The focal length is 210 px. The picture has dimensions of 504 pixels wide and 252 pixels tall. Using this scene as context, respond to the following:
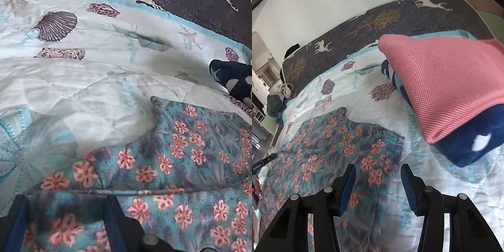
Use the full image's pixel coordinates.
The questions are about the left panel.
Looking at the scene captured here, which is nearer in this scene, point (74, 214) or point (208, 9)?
point (74, 214)

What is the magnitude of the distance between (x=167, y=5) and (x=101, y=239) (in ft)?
2.683

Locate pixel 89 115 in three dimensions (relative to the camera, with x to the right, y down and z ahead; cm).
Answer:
(-3.6, -1.0, 20.6)

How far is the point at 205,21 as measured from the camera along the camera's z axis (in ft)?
2.531

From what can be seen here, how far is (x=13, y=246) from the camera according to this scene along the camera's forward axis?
6.5 centimetres

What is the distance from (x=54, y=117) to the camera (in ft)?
0.622

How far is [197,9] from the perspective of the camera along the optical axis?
0.771 metres

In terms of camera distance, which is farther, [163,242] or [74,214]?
[74,214]

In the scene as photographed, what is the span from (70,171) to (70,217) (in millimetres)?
39

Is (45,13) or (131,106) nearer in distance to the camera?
(131,106)

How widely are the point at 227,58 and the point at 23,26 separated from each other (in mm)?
731

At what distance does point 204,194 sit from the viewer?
0.170 m

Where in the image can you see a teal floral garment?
(193, 199)

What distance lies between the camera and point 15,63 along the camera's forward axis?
0.883 ft

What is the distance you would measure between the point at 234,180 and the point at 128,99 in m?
0.153

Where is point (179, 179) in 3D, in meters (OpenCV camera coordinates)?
(0.049, 0.045, 0.178)

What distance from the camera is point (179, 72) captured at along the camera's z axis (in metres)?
0.501

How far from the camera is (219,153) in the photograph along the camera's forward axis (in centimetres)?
22.7
